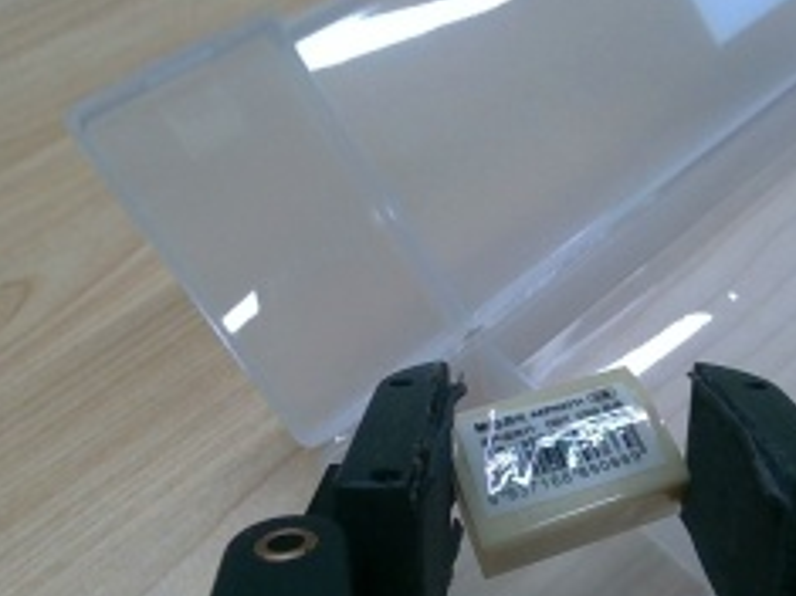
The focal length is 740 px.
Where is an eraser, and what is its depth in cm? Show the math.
Location: (570, 465)
Opposite edges: (461, 499), (666, 430)
Span in the image = √((666 - 461)² + (499 - 430)²) = 216 px
Physical span ≈ 2.9 cm
Depth = focal length × physical span / span in the image = 740 × 2.9 / 216 = 9.9 cm
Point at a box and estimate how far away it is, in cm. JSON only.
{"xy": [536, 177], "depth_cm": 16.5}
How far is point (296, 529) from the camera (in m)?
0.073
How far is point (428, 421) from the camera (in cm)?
8.8
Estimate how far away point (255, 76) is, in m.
0.134
